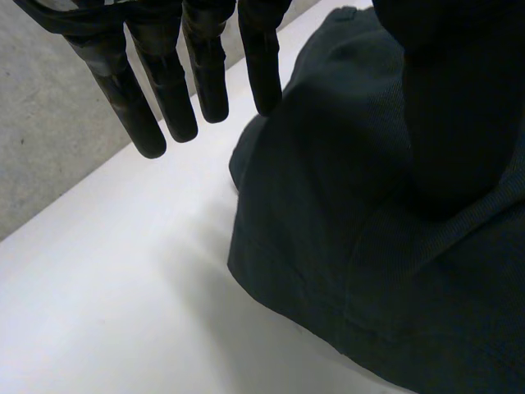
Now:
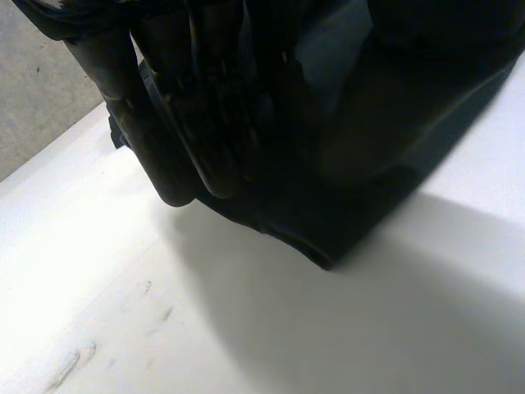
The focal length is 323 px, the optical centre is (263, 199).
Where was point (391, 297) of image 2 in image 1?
out of view
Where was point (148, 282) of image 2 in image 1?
out of view
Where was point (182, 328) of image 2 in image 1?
out of view
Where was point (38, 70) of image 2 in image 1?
[22, 141]
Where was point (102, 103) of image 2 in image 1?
[93, 173]
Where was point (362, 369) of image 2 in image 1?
out of view
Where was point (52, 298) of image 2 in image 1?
out of view
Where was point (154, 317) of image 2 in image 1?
out of view
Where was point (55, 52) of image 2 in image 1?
[43, 122]
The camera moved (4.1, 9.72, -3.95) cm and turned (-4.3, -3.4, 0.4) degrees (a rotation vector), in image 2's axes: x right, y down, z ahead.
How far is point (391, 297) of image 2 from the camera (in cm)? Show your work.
Same point in image 1: out of view, so can't triangulate
Depth ≈ 9.8 cm
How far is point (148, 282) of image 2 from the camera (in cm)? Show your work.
Same point in image 1: out of view, so can't triangulate
Depth ≈ 15.3 cm
